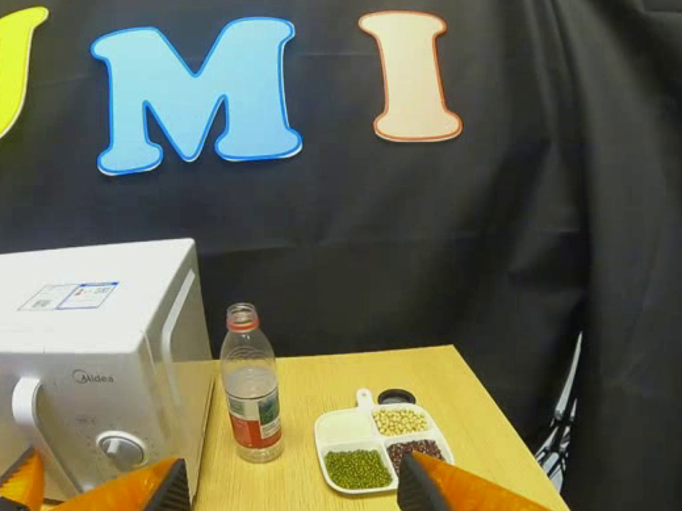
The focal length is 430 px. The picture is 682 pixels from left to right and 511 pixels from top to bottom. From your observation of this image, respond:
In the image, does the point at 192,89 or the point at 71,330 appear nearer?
the point at 71,330

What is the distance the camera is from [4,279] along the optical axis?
0.383 meters

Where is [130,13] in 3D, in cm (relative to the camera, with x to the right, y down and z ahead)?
(-34.2, -49.5, 54.9)

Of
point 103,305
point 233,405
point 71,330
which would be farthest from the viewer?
point 233,405

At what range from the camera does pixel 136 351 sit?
275 millimetres

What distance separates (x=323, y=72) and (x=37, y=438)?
26.94 inches

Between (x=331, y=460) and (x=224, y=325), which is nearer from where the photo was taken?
(x=331, y=460)

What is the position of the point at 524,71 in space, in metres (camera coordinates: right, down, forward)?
(0.370, -0.412, 0.694)

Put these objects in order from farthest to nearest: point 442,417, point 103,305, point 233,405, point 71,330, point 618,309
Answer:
point 618,309 → point 442,417 → point 233,405 → point 103,305 → point 71,330

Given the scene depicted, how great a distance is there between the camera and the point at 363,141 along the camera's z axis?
0.670m

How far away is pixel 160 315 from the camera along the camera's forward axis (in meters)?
0.348

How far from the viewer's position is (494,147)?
705 millimetres

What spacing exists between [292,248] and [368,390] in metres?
0.280

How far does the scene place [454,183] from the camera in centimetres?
70.0

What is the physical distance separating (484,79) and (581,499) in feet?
3.165

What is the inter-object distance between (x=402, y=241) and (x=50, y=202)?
60.5cm

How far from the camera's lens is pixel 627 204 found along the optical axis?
595 mm

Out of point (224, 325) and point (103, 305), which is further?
point (224, 325)

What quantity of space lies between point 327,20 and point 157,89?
321 millimetres

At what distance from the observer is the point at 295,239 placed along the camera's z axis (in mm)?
674

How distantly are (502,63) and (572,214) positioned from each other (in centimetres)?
34.6

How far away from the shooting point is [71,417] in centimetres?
27.0

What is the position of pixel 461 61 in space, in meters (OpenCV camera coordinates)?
(0.233, -0.409, 0.679)
